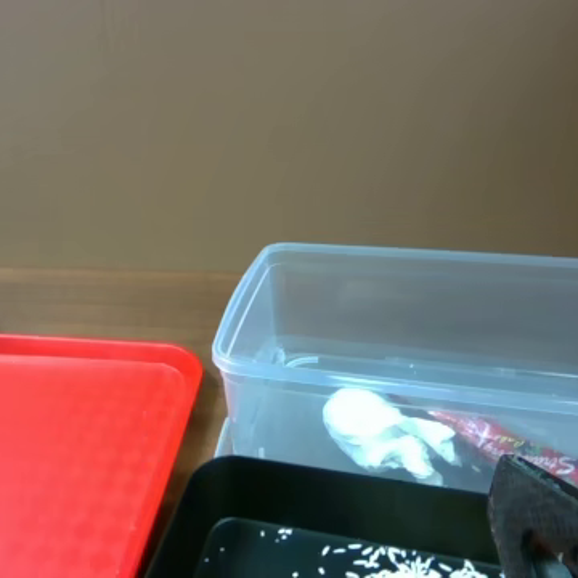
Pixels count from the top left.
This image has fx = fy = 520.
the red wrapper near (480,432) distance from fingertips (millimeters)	218
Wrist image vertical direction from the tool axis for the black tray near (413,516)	down
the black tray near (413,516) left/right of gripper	right
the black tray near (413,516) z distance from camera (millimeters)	283
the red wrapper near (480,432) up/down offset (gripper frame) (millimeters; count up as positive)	-109
